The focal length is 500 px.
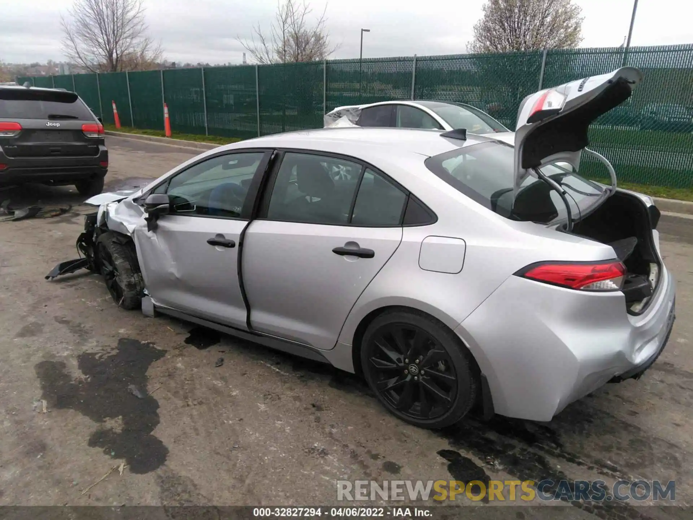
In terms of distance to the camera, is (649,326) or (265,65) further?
(265,65)

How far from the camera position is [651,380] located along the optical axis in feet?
10.6

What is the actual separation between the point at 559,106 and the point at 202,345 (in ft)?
9.36

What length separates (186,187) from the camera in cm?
367

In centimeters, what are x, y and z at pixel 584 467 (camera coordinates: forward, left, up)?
(247, -117, -102)

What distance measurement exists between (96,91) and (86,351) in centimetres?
2478

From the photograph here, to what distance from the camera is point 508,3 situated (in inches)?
811

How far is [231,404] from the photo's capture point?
302cm

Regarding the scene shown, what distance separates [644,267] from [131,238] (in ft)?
12.4

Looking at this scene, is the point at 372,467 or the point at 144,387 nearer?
the point at 372,467

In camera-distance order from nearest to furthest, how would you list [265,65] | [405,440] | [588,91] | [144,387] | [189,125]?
[588,91] → [405,440] → [144,387] → [265,65] → [189,125]

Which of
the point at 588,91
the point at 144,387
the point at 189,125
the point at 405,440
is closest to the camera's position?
the point at 588,91

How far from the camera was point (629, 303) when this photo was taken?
258cm

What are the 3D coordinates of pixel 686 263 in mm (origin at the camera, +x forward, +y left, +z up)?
(5492, -3710, -41)

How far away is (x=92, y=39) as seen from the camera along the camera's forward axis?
2722cm

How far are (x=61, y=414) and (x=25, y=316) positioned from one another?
1716mm

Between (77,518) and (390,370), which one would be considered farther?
(390,370)

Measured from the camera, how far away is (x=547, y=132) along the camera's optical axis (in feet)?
7.97

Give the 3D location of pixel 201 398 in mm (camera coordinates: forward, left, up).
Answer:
(3092, 893, -851)

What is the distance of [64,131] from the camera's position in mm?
7887

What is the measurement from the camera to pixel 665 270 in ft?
9.88

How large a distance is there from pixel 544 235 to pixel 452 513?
4.28 ft

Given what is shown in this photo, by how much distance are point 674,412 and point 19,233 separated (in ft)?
24.2
